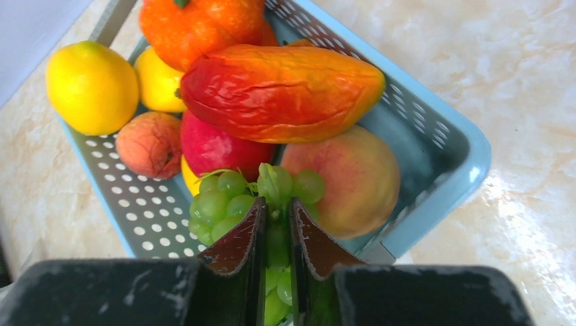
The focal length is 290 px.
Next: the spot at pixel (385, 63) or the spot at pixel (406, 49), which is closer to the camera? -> The spot at pixel (385, 63)
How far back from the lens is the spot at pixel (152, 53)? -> 10.1 inches
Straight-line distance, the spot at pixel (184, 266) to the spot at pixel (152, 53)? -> 10.6 inches
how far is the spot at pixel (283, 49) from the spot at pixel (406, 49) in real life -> 4.7 inches
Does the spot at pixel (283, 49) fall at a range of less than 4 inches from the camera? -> No
